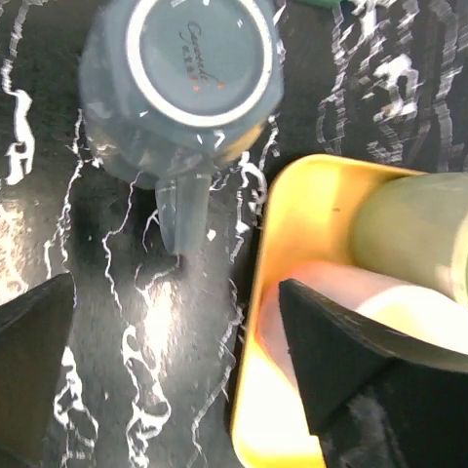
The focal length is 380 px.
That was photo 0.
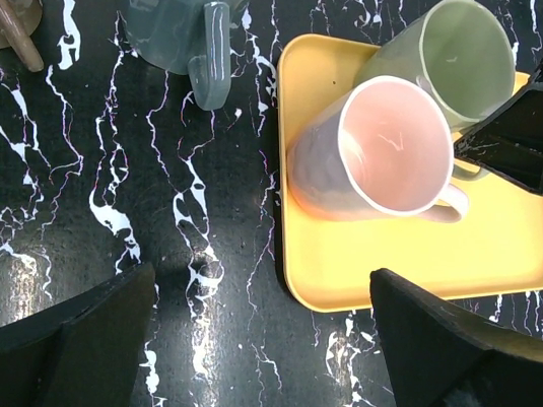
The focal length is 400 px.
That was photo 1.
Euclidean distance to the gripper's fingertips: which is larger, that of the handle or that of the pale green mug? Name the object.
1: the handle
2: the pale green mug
2

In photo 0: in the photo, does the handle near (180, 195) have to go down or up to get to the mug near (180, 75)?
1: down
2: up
2

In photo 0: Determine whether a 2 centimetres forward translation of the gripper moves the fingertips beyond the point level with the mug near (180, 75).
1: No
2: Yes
1

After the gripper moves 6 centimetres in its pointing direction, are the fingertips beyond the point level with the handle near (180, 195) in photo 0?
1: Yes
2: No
1

